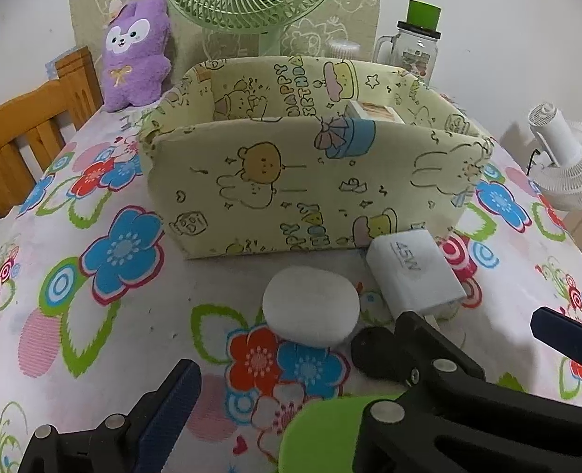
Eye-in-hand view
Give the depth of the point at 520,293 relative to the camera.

The camera is 17.6 centimetres from the point at 520,293.

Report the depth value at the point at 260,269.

Depth: 18.6 centimetres.

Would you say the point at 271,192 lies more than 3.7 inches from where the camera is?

Yes

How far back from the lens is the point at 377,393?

Estimated at 13.3 centimetres.

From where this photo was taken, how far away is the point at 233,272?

18.5 centimetres, roughly.

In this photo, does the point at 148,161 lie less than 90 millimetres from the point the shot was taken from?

No

